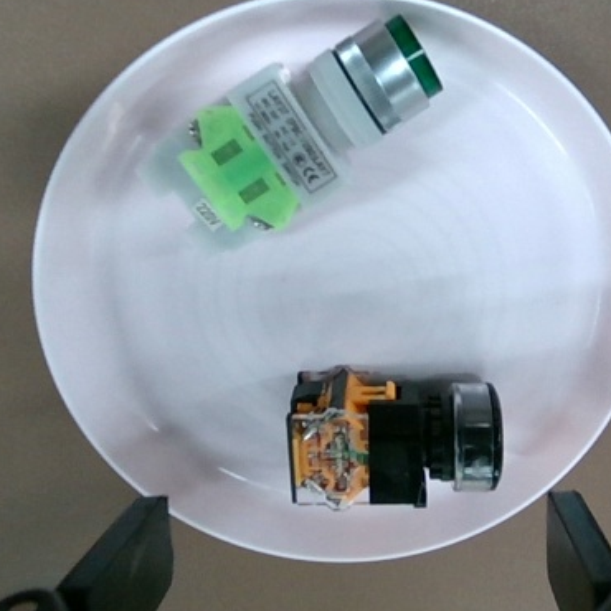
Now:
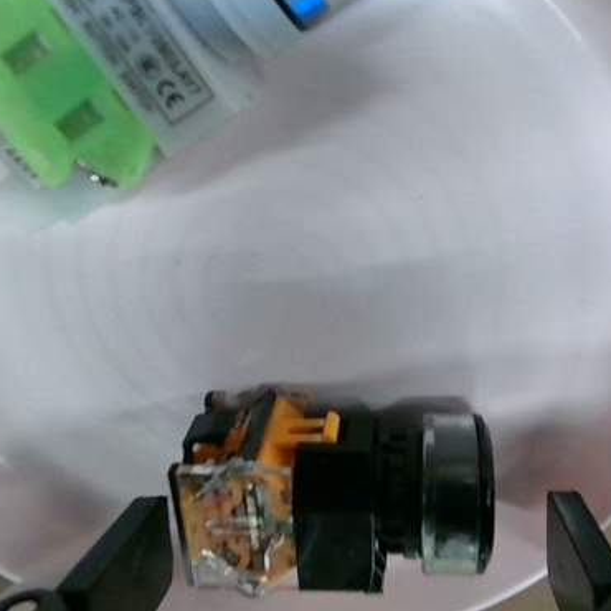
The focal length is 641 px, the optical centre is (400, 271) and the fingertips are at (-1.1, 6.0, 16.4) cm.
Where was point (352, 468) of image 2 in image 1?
[407, 416]
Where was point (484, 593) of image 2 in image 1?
[495, 511]
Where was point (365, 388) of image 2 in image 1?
[408, 367]
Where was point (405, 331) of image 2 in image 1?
[437, 325]
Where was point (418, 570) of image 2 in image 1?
[451, 489]
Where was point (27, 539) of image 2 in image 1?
[164, 474]
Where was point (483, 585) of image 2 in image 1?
[494, 502]
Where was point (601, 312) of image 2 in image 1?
[570, 310]
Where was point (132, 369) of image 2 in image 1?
[246, 355]
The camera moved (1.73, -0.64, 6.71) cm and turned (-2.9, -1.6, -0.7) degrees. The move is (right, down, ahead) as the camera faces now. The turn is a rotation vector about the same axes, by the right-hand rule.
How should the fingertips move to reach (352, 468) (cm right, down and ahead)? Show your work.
In image 1: (407, 416)
Lens distortion: small
Corrected for the turn = (407, 416) rotated by (2.9, 1.6, 0.7) degrees = (423, 383)
Parallax in y = 383 - 468 = -85 px
Pixels from centre = 383 - 271 = 112 px
Depth = (focal length · move down - pixels from centre · move ahead) / parallax = (641 · (-0.64) - 112 · 6.71) / (-85) = (-410.24 - 751.52) / (-85) = -1161.76 / (-85) = 13.7 cm
Right of the camera = (x - centre x) · depth / focal length = (352 - 400) · 13.7 / 641 = -1.0 cm
Down from the camera = (y - centre y) · depth / focal length = (468 - 271) · 13.7 / 641 = 4.2 cm
From the fingertips = (right, down, depth) - fingertips = (-1.0, 4.2, 13.7) - (-1.1, 6.0, 16.4) = (0.1, -1.8, -2.7) cm
Is that point where the fingertips would close? no
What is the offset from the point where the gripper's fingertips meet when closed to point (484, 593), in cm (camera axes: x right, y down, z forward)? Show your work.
In image 1: (495, 511)
Lens distortion: small
Corrected for the turn = (495, 511) rotated by (2.9, 1.6, 0.7) degrees = (509, 477)
Parallax in y = 477 - 593 = -116 px
Pixels from centre = 477 - 271 = 206 px
Depth = (focal length · move down - pixels from centre · move ahead) / parallax = (641 · (-0.64) - 206 · 6.71) / (-116) = (-410.24 - 1382.26) / (-116) = -1792.5 / (-116) = 15.5 cm
Right of the camera = (x - centre x) · depth / focal length = (484 - 400) · 15.5 / 641 = 2.0 cm
Down from the camera = (y - centre y) · depth / focal length = (593 - 271) · 15.5 / 641 = 7.8 cm
From the fingertips = (right, down, depth) - fingertips = (2.0, 7.8, 15.5) - (-1.1, 6.0, 16.4) = (3.1, 1.8, -0.9) cm
Is that point where the fingertips would close? maybe
